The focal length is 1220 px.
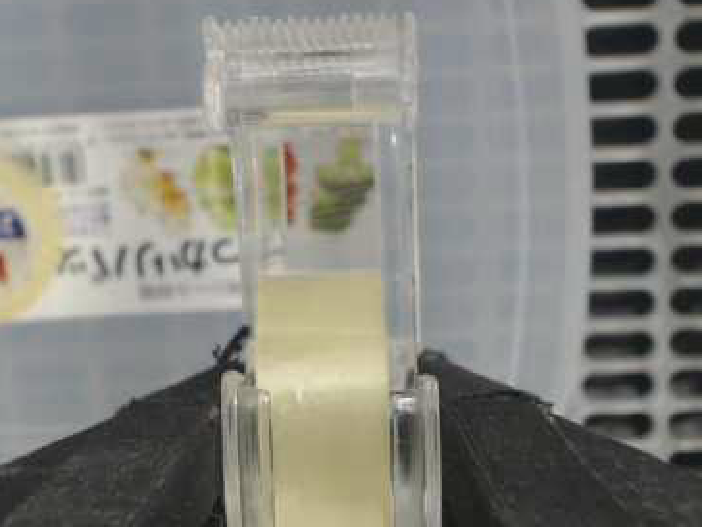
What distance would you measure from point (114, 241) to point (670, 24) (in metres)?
0.190

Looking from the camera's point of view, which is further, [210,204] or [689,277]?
[689,277]

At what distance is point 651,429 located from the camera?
0.422 meters

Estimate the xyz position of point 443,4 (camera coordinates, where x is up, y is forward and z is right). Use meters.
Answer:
(0.066, 0.316, 0.023)

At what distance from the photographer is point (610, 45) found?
0.396m

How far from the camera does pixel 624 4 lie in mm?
395

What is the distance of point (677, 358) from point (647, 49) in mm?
104

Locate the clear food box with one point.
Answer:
(152, 54)

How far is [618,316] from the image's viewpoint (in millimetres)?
415

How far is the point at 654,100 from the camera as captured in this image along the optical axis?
396 mm

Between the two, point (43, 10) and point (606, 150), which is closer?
point (43, 10)

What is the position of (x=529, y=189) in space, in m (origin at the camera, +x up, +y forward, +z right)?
(0.020, 0.325, 0.047)

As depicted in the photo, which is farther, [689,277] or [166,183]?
[689,277]

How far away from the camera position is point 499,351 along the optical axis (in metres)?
0.339

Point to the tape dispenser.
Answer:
(316, 362)

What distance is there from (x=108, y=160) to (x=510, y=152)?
105 mm

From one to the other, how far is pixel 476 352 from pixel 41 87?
13.5 cm

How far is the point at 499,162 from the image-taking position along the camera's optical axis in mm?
323

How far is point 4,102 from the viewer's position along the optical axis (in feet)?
1.038
